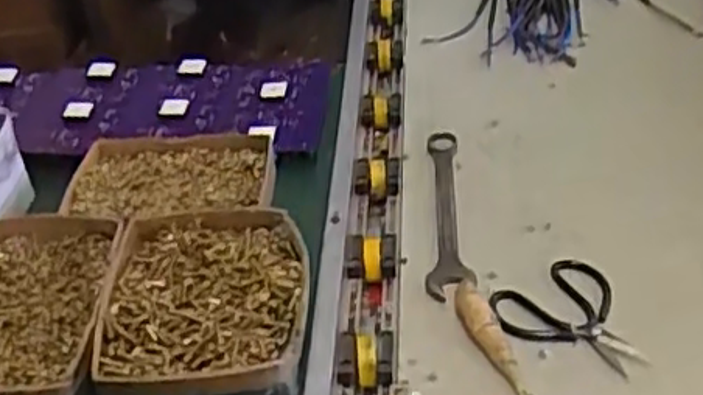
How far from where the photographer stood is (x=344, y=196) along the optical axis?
39.62 inches

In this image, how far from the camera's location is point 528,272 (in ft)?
3.33

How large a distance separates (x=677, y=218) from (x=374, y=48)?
1.607 ft

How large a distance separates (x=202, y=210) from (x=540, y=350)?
36.5 cm

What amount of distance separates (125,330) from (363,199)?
0.37 meters

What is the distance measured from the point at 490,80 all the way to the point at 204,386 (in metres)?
0.81

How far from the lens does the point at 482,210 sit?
109.5cm

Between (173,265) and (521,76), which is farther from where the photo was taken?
(521,76)

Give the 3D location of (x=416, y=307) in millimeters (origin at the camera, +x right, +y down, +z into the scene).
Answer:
(68, 117, 973)

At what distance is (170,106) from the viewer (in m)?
1.12

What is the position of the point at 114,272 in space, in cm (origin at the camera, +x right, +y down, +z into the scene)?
(-22.8, 7.2, 86.6)

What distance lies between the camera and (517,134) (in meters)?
1.27

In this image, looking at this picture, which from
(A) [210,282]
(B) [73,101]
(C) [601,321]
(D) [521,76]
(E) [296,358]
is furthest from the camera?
(D) [521,76]

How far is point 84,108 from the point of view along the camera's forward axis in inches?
44.52

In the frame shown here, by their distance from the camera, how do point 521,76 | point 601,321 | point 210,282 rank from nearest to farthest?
1. point 210,282
2. point 601,321
3. point 521,76

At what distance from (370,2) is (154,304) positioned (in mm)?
819

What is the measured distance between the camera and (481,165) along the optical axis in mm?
1179

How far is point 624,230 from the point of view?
3.573ft

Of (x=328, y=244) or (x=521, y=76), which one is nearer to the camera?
(x=328, y=244)

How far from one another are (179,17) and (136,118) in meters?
1.12

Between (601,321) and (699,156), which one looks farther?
(699,156)

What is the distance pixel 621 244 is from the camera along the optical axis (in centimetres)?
106.8

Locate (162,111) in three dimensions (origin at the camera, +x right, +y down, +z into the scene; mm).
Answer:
(-236, -107, 1126)
